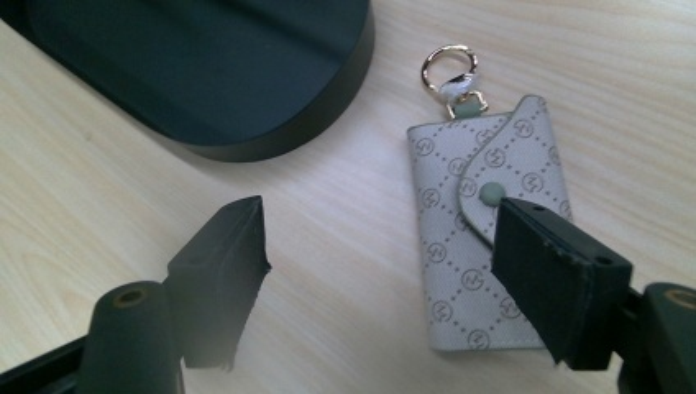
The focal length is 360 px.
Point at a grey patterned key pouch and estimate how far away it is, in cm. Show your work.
Location: (485, 158)
Edge pixels: (418, 204), (565, 189)
Size in the image = √((565 - 418)² + (204 - 189)²) = 148 px
Physical size ≈ 6.0 cm
Depth = focal length × physical size / size in the image = 360 × 6.0 / 148 = 14.6 cm
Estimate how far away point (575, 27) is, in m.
0.18
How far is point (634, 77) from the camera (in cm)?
17.2
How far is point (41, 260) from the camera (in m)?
0.21
